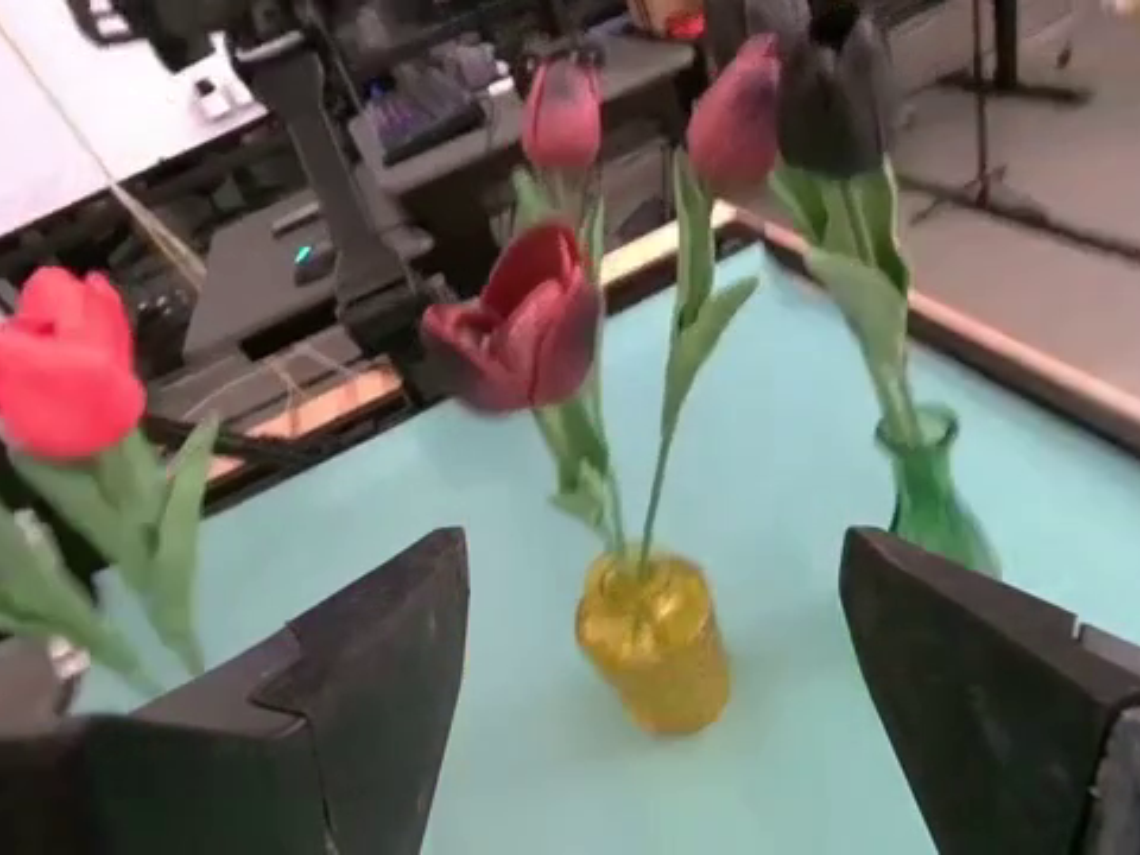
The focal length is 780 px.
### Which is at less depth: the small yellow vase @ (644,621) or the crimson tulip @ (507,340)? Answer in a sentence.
Of the small yellow vase @ (644,621) and the crimson tulip @ (507,340), the one in front from the camera's view is the crimson tulip.

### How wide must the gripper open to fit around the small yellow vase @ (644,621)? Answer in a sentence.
From the image, the width of the small yellow vase @ (644,621) is estimated at 6.5 cm.

